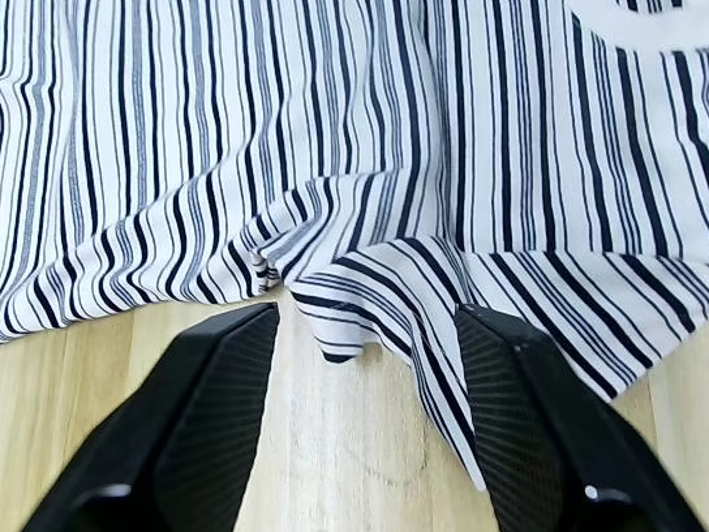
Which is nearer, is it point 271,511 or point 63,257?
point 271,511

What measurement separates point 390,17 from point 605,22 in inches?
3.80

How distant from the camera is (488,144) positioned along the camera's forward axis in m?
0.172

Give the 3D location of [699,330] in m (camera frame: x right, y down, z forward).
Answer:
(0.124, 0.023, 0.134)

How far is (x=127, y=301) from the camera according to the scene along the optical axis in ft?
0.615

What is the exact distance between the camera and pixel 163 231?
191 mm

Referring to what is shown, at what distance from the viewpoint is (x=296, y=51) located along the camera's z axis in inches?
8.14

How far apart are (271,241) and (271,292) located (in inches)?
0.88

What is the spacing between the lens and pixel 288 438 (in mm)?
156

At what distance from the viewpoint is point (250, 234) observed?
18.0 centimetres

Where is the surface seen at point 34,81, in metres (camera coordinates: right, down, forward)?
(-0.182, -0.105, 0.242)

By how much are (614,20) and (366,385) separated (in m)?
0.191

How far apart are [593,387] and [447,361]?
0.174 ft

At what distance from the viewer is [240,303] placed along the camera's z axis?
178 millimetres

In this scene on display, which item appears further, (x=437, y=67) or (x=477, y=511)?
(x=437, y=67)

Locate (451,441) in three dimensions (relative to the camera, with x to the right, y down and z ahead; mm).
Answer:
(37, 66, 142)

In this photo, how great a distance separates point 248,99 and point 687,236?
0.201 metres

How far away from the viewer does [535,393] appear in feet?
0.191

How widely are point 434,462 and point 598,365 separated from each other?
71mm

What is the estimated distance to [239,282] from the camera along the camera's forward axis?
17.8 cm
